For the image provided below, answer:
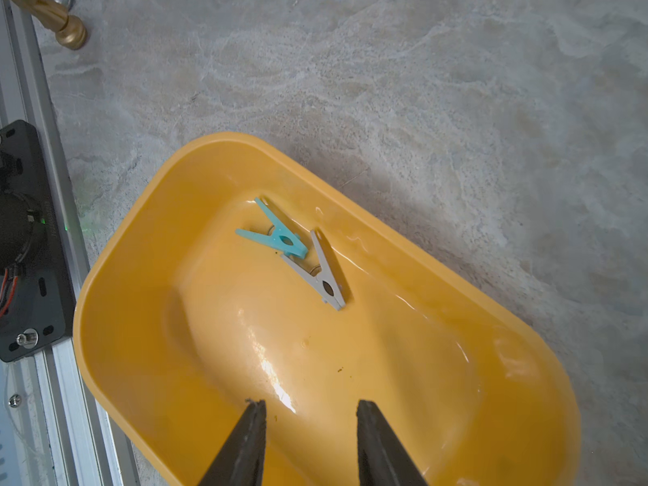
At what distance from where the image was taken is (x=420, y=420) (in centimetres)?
18.2

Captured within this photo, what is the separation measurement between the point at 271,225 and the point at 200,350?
105mm

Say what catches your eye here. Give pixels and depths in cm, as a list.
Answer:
- desk (480, 126): 21.6 cm
- grey clothespin (327, 281): 19.4 cm
- teal clothespin (281, 237): 20.4 cm
- storage box (212, 141): 15.9 cm

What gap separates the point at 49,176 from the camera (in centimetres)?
24.8

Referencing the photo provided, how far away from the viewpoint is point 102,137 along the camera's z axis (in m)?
0.256

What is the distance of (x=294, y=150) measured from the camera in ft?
0.761

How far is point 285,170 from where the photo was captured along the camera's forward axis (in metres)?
0.154

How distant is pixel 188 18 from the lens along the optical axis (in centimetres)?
27.2

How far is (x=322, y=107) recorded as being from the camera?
23.6 cm

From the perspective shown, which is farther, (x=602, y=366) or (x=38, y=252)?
(x=38, y=252)

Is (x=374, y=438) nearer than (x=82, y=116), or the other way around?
(x=374, y=438)

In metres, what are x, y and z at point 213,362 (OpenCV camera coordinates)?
(-0.085, 0.085, 0.201)

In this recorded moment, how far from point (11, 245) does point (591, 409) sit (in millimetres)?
438

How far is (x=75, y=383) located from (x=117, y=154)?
191 mm

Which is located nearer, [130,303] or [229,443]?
[229,443]

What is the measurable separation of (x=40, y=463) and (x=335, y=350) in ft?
0.866

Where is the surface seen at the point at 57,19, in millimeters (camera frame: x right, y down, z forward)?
(-254, -198, 257)

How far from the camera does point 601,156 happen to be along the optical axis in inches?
7.91
